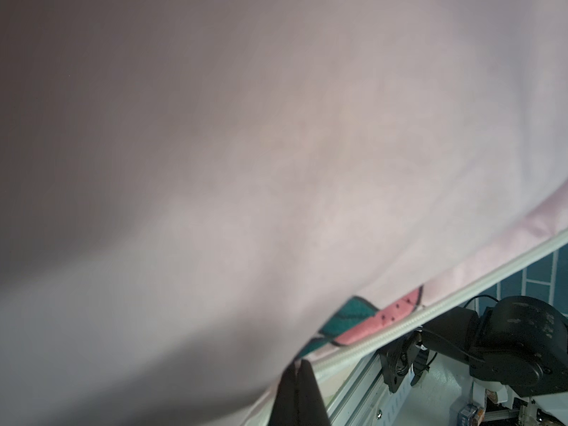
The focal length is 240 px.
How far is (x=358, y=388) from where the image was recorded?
24.3 cm

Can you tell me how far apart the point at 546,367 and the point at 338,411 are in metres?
0.197

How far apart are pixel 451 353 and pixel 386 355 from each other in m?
0.079

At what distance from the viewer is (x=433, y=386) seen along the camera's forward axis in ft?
1.238

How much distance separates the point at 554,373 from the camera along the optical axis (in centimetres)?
19.6

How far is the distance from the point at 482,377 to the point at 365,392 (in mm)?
128

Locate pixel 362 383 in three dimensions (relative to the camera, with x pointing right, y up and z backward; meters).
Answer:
(0.086, -0.174, -0.249)

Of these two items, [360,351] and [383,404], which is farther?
[383,404]

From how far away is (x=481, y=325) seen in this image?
248mm

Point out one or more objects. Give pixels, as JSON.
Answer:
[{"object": "white ribbed hem", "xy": [448, 303]}]

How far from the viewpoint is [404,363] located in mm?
277

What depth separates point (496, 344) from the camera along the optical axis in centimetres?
22.3

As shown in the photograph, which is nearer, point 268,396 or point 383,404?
point 268,396

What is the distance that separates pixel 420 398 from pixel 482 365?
0.535 feet

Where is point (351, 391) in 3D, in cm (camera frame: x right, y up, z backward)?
(7.0, -17.3, -23.8)

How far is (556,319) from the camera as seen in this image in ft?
0.705

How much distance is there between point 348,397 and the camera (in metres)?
0.235
